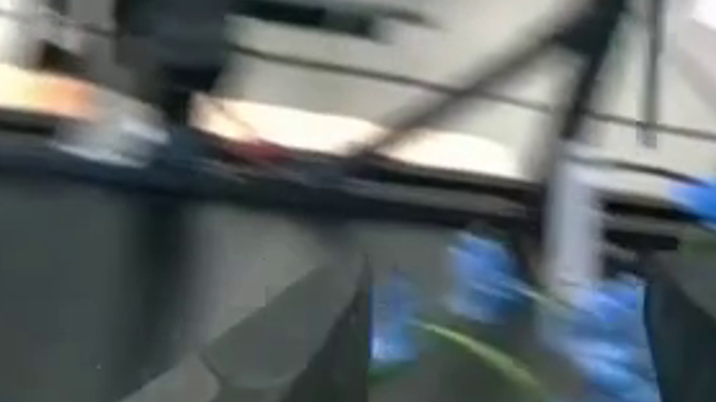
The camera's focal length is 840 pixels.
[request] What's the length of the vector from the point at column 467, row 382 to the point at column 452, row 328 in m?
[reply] 0.059 metres
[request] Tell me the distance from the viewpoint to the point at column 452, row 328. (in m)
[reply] It's about 0.694 metres away.
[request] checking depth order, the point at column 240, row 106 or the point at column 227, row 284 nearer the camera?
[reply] The point at column 227, row 284, I think.
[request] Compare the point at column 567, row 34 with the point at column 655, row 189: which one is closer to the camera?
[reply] The point at column 567, row 34 is nearer.
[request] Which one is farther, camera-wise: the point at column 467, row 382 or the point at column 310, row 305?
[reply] The point at column 467, row 382 lies farther out.
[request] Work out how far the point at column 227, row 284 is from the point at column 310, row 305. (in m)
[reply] Straight line: 0.609 metres.
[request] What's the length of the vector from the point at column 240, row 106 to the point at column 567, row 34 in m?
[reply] Looks like 0.347 metres.
